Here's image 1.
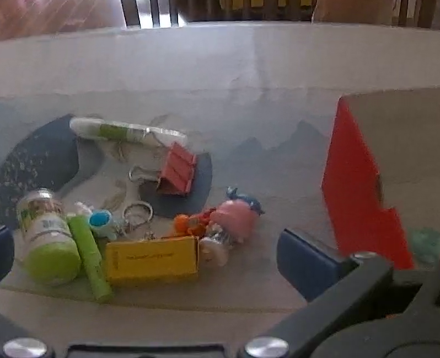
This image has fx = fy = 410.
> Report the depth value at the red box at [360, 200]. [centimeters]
28.5 centimetres
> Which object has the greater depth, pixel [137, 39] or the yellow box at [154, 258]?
pixel [137, 39]
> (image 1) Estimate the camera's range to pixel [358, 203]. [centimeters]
29.1 centimetres
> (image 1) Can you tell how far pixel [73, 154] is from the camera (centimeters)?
43.4 centimetres
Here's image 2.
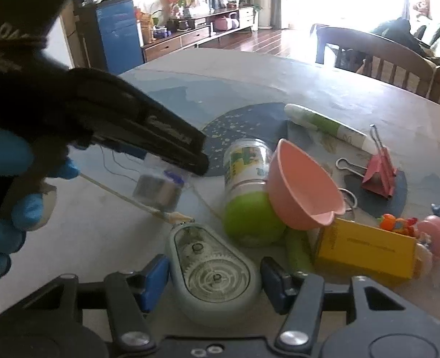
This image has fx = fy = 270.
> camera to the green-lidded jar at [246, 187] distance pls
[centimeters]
17.8 centimetres
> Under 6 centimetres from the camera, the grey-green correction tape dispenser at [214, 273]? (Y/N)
N
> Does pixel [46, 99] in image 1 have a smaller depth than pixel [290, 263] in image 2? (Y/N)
N
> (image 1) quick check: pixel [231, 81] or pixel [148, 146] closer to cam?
pixel [148, 146]
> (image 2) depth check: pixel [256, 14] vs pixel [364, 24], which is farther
pixel [256, 14]
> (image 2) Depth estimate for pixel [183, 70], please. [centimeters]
49.1 centimetres
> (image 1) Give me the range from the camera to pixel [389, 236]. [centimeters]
23.6 centimetres
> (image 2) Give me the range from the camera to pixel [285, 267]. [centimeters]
17.5 centimetres
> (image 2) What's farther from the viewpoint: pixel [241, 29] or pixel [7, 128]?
pixel [241, 29]
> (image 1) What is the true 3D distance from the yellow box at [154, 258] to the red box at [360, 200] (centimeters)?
15.7 centimetres
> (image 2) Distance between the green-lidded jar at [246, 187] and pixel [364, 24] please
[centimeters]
393.0 centimetres
